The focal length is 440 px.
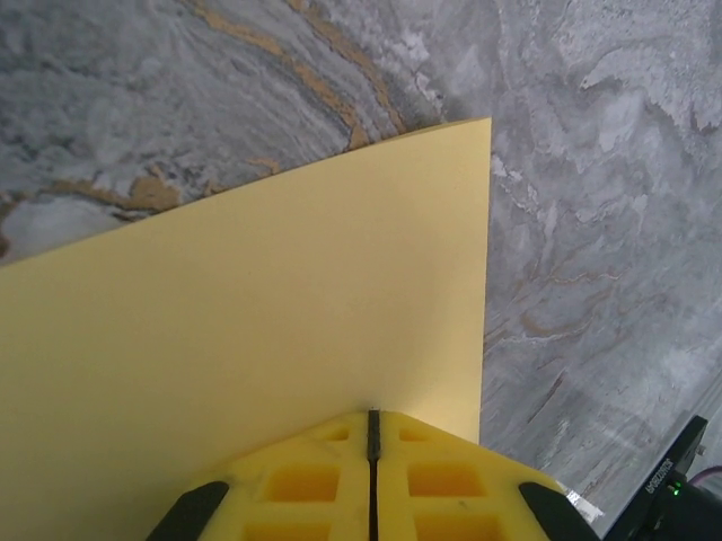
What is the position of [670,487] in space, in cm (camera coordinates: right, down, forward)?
(24.8, 17.6, 35.7)

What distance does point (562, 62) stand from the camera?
9.7cm

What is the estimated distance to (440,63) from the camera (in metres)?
0.075

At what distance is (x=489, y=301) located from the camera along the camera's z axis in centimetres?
11.0

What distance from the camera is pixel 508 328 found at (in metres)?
0.121

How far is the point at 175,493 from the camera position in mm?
70

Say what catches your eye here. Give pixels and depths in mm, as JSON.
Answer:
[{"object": "paper", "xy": [282, 293], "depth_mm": 69}]

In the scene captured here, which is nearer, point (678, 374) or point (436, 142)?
point (436, 142)

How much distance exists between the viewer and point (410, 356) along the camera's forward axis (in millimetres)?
95

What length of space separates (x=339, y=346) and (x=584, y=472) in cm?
20.6

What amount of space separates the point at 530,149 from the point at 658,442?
34.4 centimetres

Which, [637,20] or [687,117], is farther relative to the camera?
[687,117]

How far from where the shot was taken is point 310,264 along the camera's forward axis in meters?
0.071

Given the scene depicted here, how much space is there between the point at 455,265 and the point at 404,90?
3.9 centimetres

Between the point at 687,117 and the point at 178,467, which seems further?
the point at 687,117

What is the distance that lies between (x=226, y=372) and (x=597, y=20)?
109 millimetres

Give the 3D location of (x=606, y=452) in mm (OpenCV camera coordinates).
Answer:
(132, 100, 241)

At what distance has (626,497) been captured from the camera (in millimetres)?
328
